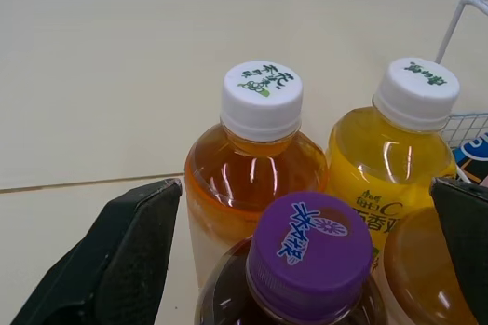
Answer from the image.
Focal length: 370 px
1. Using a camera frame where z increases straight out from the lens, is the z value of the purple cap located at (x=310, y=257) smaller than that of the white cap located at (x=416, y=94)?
Yes.
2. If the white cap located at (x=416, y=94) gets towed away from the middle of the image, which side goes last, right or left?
Left.
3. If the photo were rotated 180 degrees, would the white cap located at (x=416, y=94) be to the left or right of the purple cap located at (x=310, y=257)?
Left.
